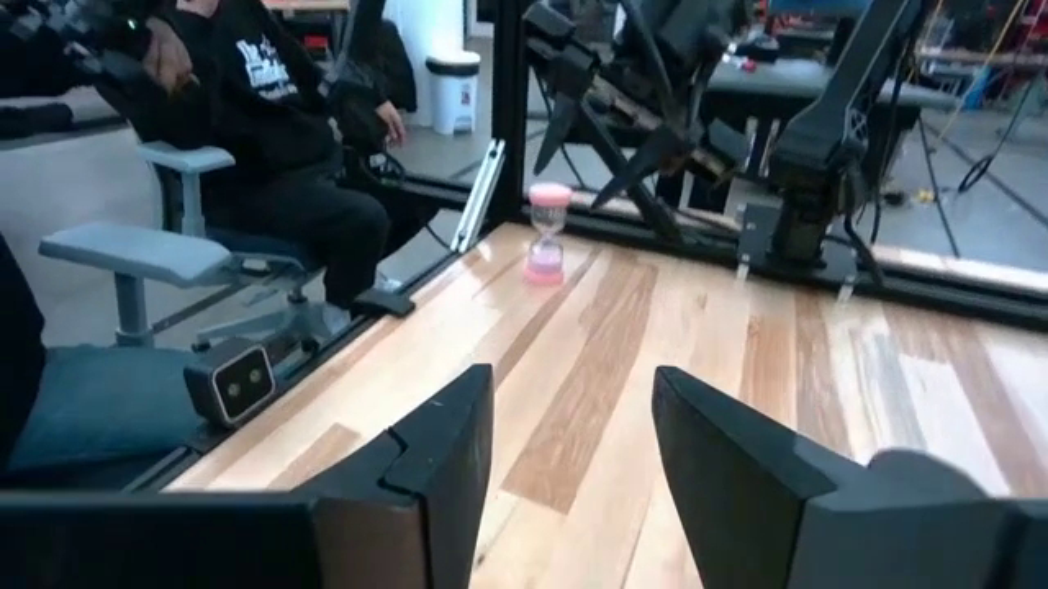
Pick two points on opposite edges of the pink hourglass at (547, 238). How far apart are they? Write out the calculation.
Real size ~ 10.7 cm
Edges: (545, 284), (551, 183)
Size in the image = sqrt((551 - 545)**2 + (284 - 183)**2) = 101 px
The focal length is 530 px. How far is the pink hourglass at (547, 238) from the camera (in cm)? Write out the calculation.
Depth = focal length * real size / size in the image = 530 * 10.7 / 101 = 56.1 cm
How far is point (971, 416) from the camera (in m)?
0.418
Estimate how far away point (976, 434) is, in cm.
40.2
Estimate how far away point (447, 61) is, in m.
3.501
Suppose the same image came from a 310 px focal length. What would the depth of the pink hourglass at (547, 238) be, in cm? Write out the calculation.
Depth = focal length * real size / size in the image = 310 * 10.7 / 101 = 32.8 cm
